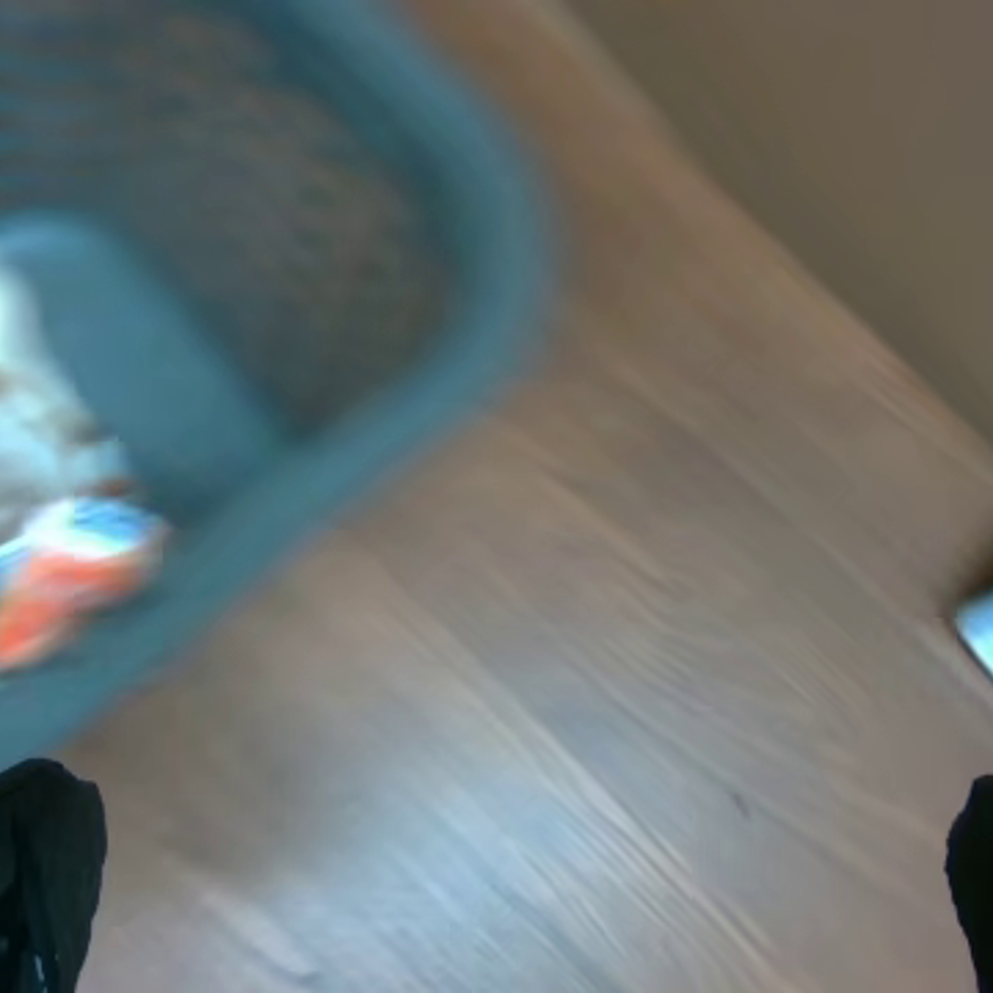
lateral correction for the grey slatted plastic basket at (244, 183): Left.
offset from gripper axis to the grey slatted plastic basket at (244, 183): 10 centimetres left, then 3 centimetres up.
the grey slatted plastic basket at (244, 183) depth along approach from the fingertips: 28 centimetres.
